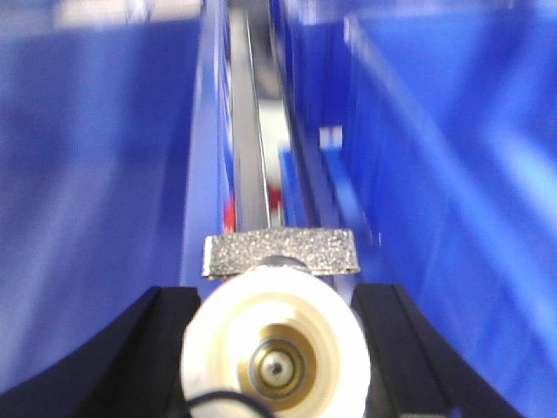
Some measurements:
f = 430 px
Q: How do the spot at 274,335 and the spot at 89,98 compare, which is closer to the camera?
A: the spot at 274,335
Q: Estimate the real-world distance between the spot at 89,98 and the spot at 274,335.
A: 444 millimeters
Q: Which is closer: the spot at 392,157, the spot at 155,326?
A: the spot at 155,326
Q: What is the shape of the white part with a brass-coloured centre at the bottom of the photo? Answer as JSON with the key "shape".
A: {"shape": "round"}
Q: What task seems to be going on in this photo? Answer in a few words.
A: Possibly picking from bins
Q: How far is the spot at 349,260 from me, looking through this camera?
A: 110 millimeters
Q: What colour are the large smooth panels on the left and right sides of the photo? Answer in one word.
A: Blue
